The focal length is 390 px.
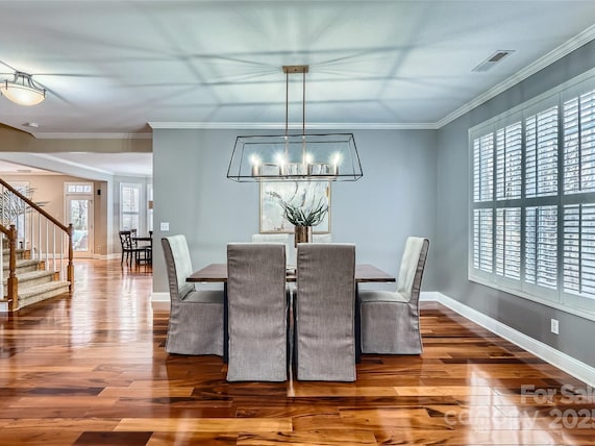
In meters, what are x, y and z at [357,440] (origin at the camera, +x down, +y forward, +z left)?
(1.12, 2.01, -0.31)

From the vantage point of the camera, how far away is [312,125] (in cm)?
533

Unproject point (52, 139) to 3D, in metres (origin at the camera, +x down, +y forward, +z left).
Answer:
(-1.32, 6.10, 3.84)

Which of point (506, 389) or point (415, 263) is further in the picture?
point (415, 263)

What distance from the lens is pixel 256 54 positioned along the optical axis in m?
3.11

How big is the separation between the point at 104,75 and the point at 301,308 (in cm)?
277

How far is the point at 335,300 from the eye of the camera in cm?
268

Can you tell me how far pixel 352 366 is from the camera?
273cm

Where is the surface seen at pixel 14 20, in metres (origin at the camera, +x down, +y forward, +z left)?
(-1.33, 2.54, 1.86)

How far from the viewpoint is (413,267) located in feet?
11.2

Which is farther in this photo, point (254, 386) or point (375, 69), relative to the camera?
point (375, 69)

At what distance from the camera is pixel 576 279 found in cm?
280

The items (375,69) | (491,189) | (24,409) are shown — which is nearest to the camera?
(24,409)

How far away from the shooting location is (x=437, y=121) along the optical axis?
5.24m

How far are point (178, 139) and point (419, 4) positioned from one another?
3.74 m

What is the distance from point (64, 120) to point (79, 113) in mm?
551

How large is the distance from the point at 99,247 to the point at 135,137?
637 cm

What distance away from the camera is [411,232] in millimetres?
5386

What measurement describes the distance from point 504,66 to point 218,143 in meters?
3.48

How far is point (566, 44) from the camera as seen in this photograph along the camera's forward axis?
292 centimetres

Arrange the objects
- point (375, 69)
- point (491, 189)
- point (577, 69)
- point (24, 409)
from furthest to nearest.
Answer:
1. point (491, 189)
2. point (375, 69)
3. point (577, 69)
4. point (24, 409)

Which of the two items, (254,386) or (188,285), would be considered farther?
(188,285)

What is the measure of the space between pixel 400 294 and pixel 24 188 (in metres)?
11.4
